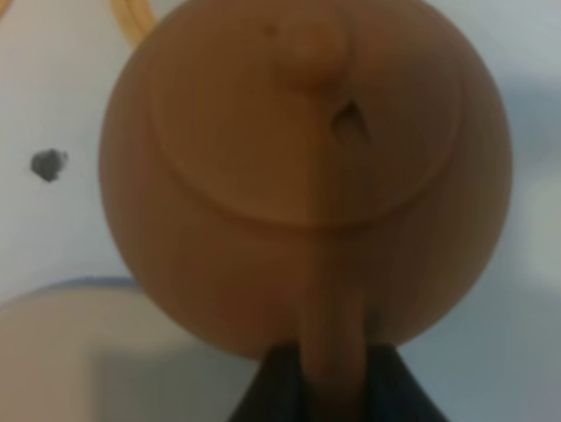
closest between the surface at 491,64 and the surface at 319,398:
the surface at 319,398
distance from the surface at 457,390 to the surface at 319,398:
13.9cm
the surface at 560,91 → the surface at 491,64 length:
2.9cm
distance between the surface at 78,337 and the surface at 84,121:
6.5cm
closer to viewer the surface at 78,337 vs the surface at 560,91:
the surface at 78,337
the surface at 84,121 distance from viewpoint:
21.2cm
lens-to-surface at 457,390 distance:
22.3cm
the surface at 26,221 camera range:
20.4cm
